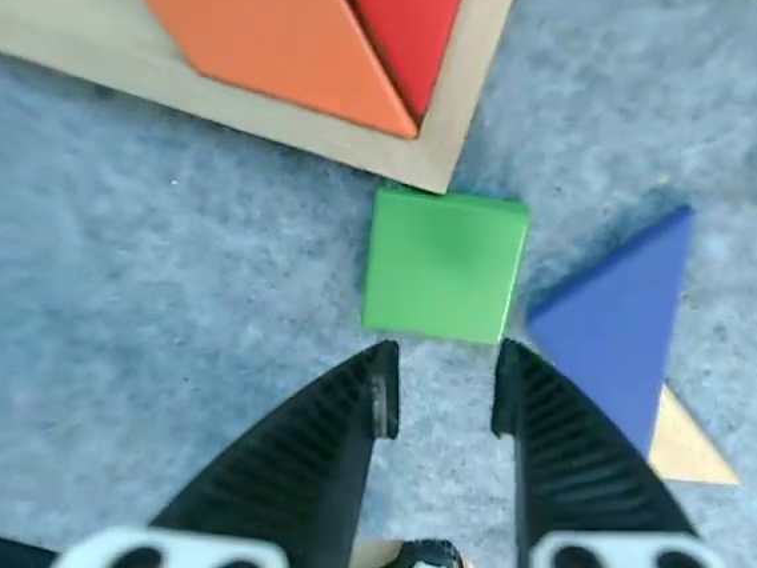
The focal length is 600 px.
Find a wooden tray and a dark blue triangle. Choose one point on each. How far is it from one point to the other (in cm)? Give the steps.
Wooden tray: pixel (465, 103), depth ≈ 12.4 cm
Dark blue triangle: pixel (619, 314), depth ≈ 14.3 cm
Gap across the image ≈ 5.9 cm
Depth gap = 14.3 − 12.4 = 1.9 cm
Total distance = √(gap across the image² + depth gap²) = √(5.9² + 1.9²) = 6.2 cm
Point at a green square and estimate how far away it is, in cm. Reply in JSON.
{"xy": [445, 260], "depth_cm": 13.8}
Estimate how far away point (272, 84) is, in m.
0.123
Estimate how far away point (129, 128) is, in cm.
13.8
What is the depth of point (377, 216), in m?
0.134
